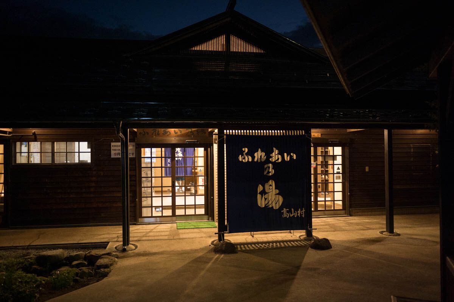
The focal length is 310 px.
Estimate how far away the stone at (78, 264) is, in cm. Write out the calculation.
Edges: (70, 265), (86, 263)
Actual span ≈ 34.1 cm
Span in the image = √((86 − 70)² + (265 − 263)²) = 16 px
Depth = focal length × actual span / span in the image = 310 × 34.1 / 16 = 660.7 cm
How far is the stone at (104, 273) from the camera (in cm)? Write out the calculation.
Edges: (95, 272), (111, 270)
Actual span ≈ 31.0 cm
Span in the image = √((111 − 95)² + (272 − 270)²) = 16 px
Depth = focal length × actual span / span in the image = 310 × 31.0 / 16 = 600.6 cm
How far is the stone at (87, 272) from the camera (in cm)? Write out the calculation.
Edges: (78, 272), (93, 272)
Actual span ≈ 29.2 cm
Span in the image = 93 − 78 = 15 px
Depth = focal length × actual span / span in the image = 310 × 29.2 / 15 = 603.5 cm
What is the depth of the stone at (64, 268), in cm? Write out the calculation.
Edges: (55, 270), (70, 267)
Actual span ≈ 28.7 cm
Span in the image = √((70 − 55)² + (270 − 267)²) = 15 px
Depth = focal length × actual span / span in the image = 310 × 28.7 / 15 = 593.1 cm
